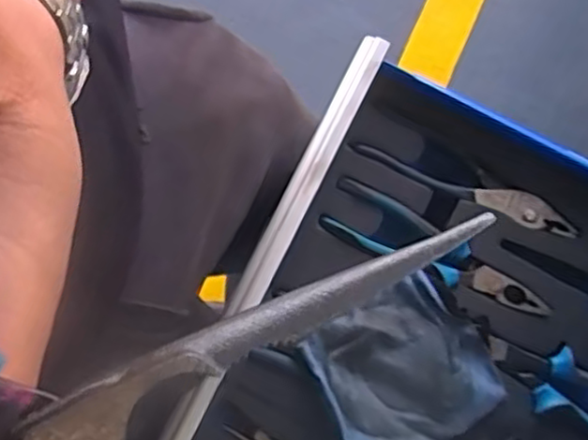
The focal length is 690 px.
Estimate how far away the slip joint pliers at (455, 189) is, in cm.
58.6
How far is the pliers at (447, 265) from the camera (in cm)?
56.4
